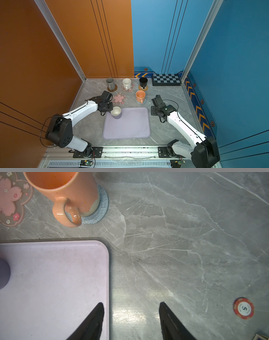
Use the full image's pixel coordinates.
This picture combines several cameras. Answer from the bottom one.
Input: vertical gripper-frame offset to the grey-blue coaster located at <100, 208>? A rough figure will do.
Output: 7 centimetres up
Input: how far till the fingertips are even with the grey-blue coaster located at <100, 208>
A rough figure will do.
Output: Around 19 centimetres
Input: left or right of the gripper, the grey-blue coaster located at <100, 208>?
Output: Left
